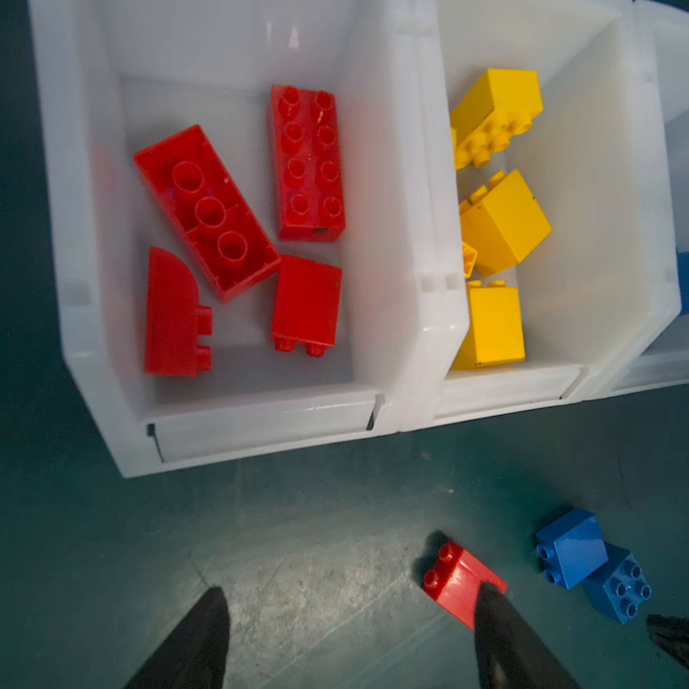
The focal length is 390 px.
If the image were flipped left-to-right, on which side of the small red lego @ (451, 582) would the blue brick @ (569, 541) be, left or right?
=> left
Between the blue brick @ (569, 541) and the small red lego @ (451, 582), which has the larger pixel column number, counting from the image's left edge: the blue brick @ (569, 541) or the small red lego @ (451, 582)?
=> the blue brick
If the picture were mirrored top-to-bottom, would the blue brick @ (569, 541) then sit nearer the top edge than the yellow brick @ (504, 223)?
=> yes
Would shifting the gripper to the left, as the camera sees it, shrink its sideways misalignment with the yellow brick @ (504, 223)?
=> no
Would a rightward sideways sweep of the gripper, in the camera's view, be the direction that could clip the yellow brick @ (504, 223)?
=> yes
